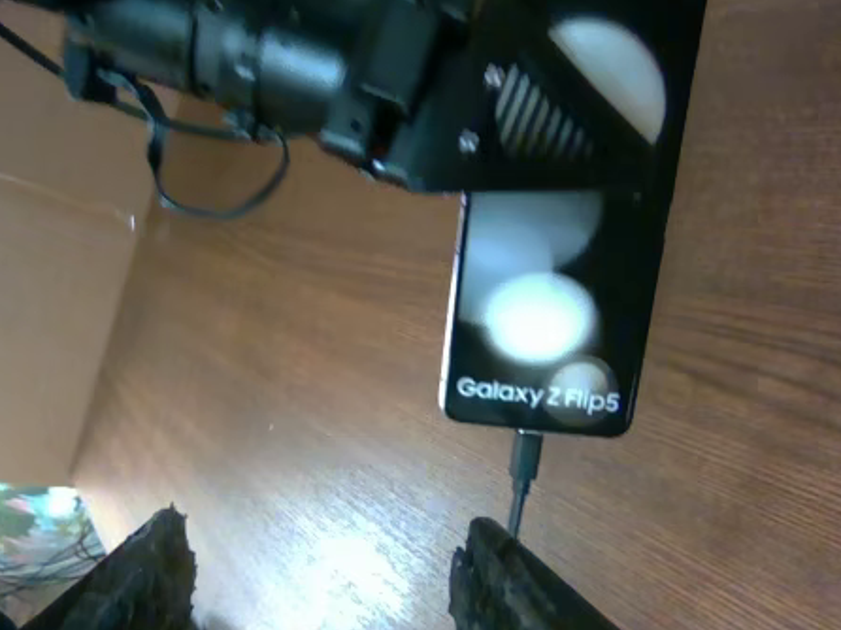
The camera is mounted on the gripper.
the small black rectangular phone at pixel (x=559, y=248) side-to-side offset from the gripper axis:
82 millimeters to the right
the small black rectangular phone approach depth from the jaw tips:
141 millimeters
